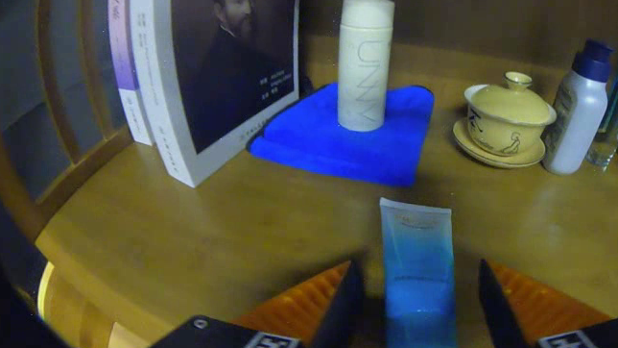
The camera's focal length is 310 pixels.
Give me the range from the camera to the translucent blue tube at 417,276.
The camera is 128 mm from the translucent blue tube at 417,276.
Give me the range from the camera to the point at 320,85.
The camera is 360 mm from the point at 320,85.
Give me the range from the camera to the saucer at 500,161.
The camera is 213 mm from the saucer at 500,161.
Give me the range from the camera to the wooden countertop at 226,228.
The camera is 204 mm from the wooden countertop at 226,228.
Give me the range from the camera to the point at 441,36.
The camera is 276 mm from the point at 441,36.
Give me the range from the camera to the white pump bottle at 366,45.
The camera is 216 mm from the white pump bottle at 366,45.
